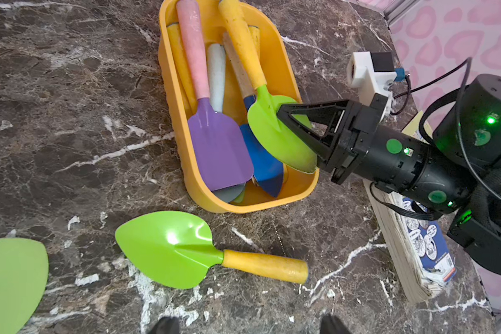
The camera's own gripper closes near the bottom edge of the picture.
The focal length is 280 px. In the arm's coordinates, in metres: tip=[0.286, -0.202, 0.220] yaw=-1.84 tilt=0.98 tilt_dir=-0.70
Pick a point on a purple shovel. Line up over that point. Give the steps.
Purple shovel: at (218, 144)
Where the gripper would land: (133, 308)
Offset right in the picture ≈ 0.062 m
Offset up in the picture ≈ 0.161 m
Picture right, in the arm's axes = (cos(yaw), sin(yaw)) = (cos(-1.84), sin(-1.84)) = (-0.266, -0.964)
Picture up, in the arm's axes = (-sin(yaw), cos(yaw)) = (0.964, -0.266)
Move = offset right × picture right + offset up × picture up = 0.062 × (-0.266, -0.964) + 0.161 × (0.964, -0.266) = (0.139, -0.103) m
Target = tip + move = (0.286, -0.202) + (0.139, -0.103) = (0.425, -0.305) m
Distance to move = √(0.139² + (-0.103)²) = 0.173 m
Already lined up (within 0.02 m)? 0.173 ≥ 0.02, so no
